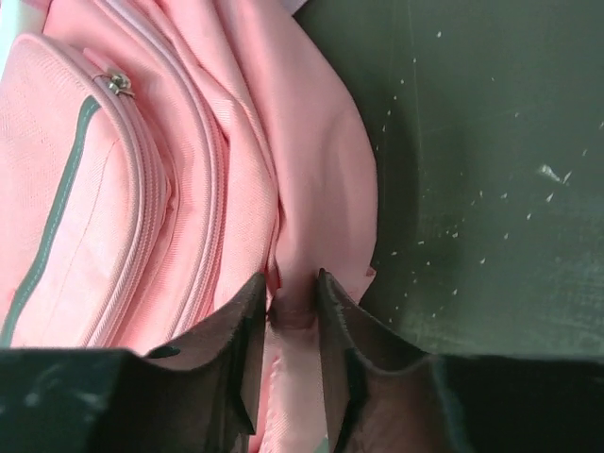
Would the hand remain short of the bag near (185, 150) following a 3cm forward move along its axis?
Yep
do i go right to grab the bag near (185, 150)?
Nope
